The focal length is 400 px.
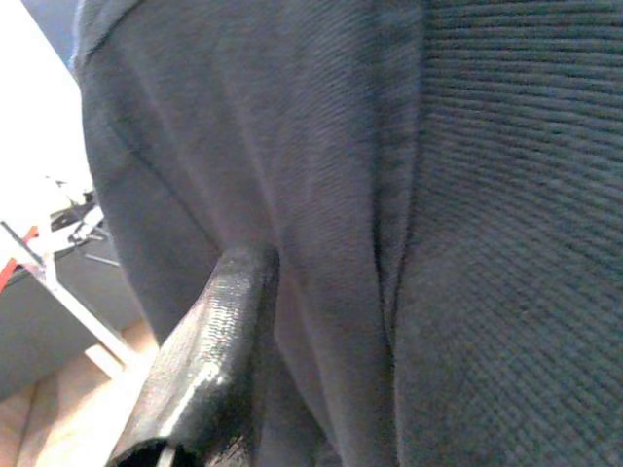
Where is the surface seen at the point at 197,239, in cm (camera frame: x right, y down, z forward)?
(-4.9, 0.3, 16.5)

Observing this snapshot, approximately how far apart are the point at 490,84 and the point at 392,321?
2.06 inches

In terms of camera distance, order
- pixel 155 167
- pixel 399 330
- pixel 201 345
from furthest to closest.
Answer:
pixel 155 167
pixel 399 330
pixel 201 345

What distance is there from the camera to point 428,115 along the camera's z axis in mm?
71

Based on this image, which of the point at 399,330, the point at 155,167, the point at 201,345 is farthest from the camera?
the point at 155,167

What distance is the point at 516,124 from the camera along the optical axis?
0.208ft

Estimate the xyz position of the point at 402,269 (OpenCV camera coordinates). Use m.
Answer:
(0.018, 0.008, 0.083)

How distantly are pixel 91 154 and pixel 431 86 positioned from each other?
13.9 cm

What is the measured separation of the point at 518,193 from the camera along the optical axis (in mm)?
65

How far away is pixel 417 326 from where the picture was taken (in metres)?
0.079

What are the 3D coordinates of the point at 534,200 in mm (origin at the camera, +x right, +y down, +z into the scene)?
(36, -5, 63)

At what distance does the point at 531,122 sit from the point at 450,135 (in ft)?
0.042

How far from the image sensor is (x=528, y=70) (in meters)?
0.062

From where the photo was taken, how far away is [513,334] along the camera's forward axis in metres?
0.064

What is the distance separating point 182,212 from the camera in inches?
6.31

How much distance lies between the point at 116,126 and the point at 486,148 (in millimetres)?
132

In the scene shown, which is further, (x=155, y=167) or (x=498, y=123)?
(x=155, y=167)

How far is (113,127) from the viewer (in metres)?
0.147

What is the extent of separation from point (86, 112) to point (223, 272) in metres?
0.113

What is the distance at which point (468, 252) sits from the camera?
0.070 metres

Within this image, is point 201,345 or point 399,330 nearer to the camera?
point 201,345

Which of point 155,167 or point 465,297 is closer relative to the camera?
point 465,297
